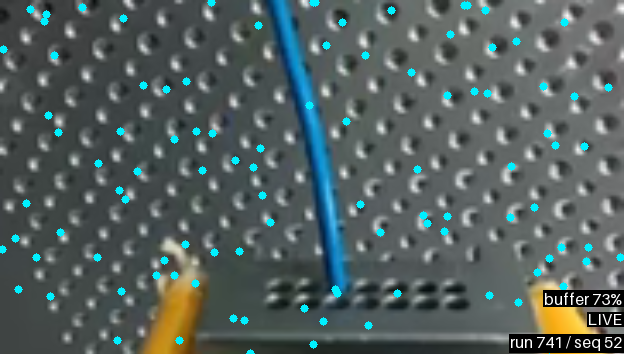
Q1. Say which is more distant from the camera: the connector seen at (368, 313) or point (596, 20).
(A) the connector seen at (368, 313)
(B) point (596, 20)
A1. (B)

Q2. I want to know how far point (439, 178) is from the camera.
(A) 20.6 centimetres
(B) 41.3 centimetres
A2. (B)

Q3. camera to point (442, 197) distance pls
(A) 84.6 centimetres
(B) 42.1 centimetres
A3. (B)

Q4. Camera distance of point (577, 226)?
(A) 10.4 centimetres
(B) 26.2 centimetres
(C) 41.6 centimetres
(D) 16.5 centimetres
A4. (C)

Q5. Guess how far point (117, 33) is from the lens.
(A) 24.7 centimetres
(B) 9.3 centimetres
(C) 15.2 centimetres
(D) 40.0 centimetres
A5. (D)

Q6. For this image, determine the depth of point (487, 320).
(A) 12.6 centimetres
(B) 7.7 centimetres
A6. (A)

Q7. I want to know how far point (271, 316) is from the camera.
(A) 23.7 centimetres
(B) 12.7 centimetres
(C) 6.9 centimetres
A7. (B)

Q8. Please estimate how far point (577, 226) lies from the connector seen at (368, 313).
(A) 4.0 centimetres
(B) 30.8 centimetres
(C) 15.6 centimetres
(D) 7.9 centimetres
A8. (B)

